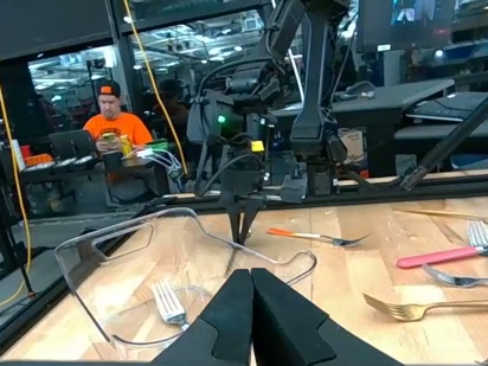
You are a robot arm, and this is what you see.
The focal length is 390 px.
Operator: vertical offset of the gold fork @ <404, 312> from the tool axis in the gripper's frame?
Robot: 16.7 centimetres down
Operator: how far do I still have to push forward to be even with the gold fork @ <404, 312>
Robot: 23.5 centimetres
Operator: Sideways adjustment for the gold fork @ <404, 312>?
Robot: 18.4 centimetres right
